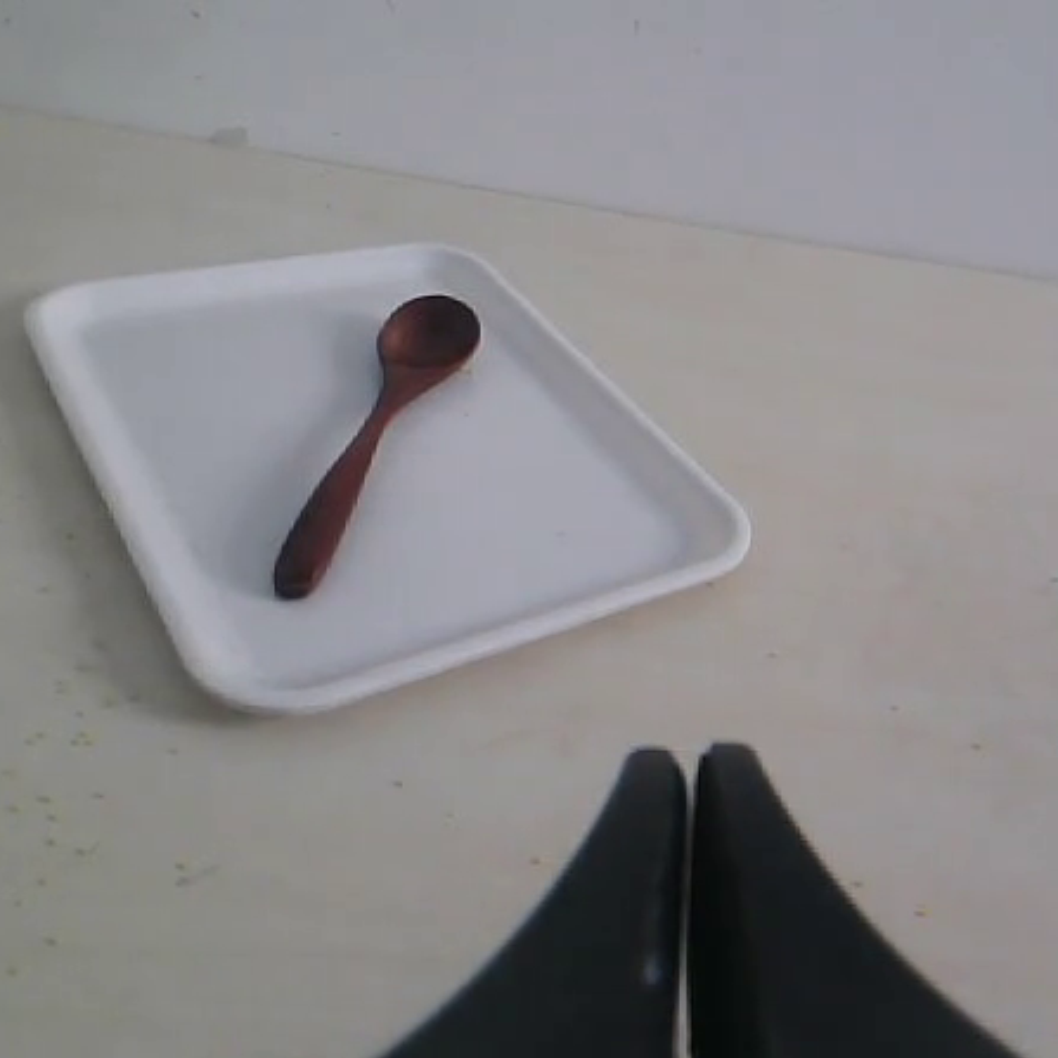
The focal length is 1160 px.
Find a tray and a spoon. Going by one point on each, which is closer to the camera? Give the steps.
Tray: at (529, 507), depth ≈ 43.3 cm
Spoon: at (429, 337), depth ≈ 50.0 cm
Compare the depths: 43.3 < 50.0
Closer to the camera: tray
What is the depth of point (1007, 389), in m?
0.575
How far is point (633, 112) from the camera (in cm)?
63.9
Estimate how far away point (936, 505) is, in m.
0.482
